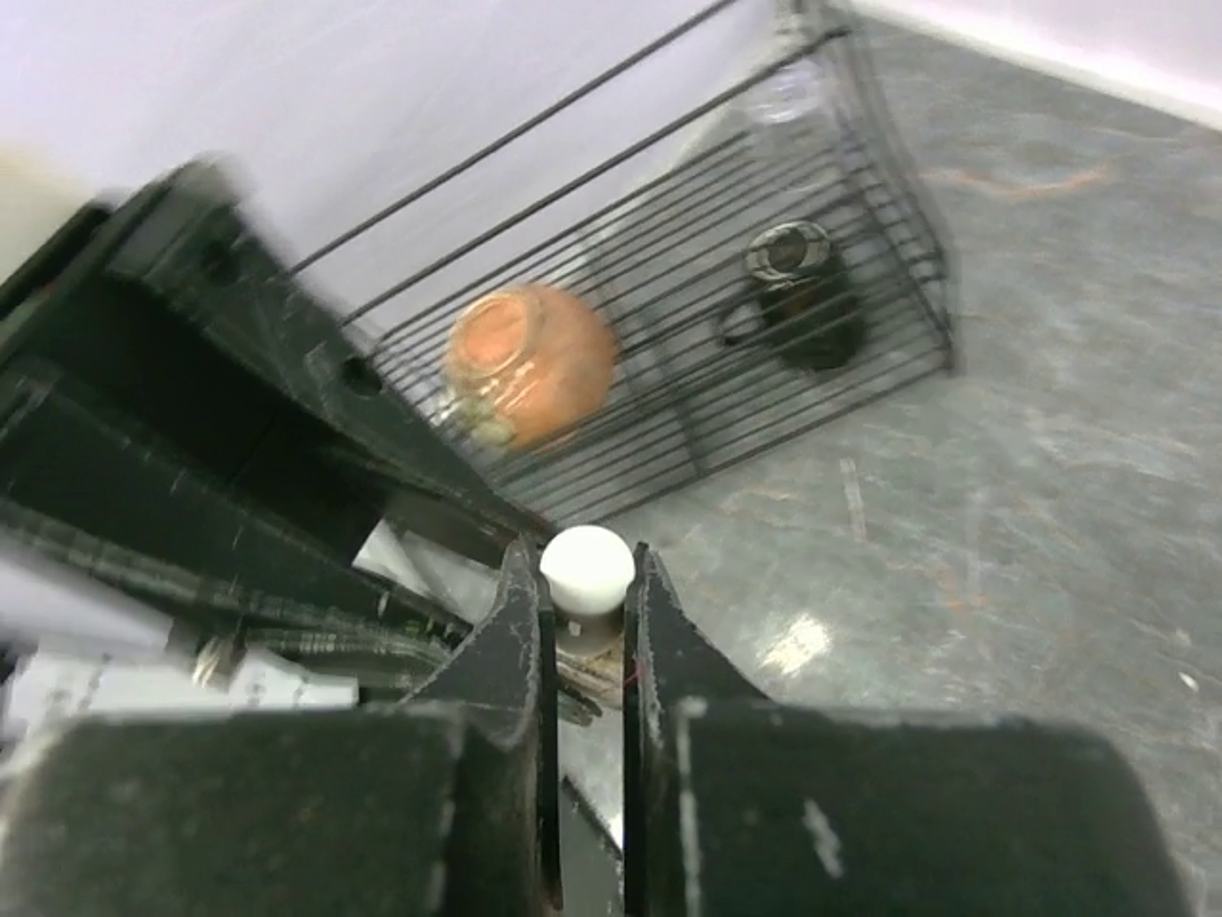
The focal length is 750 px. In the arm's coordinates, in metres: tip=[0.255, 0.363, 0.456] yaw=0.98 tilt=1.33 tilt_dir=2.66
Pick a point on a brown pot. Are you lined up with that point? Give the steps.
Brown pot: at (531, 354)
Going straight down, the gripper lands at: (867, 736)
Offset right in the picture ≈ -0.157 m
Offset up in the picture ≈ 0.233 m
Picture right, in the arm's axes = (cos(yaw), sin(yaw)) = (cos(0.98), sin(0.98)) = (0.557, 0.830)
Picture up, in the arm's axes = (-sin(yaw), cos(yaw)) = (-0.830, 0.557)
Move = offset right × picture right + offset up × picture up = -0.157 × (0.557, 0.830) + 0.233 × (-0.830, 0.557) = (-0.281, -0.001) m
New position = tip + move = (0.255, 0.363) + (-0.281, -0.001) = (-0.026, 0.362) m
Length of the move = √((-0.281)² + (-0.001)²) = 0.281 m
Lined up (within 0.02 m)? 0.281 ≥ 0.02, so no
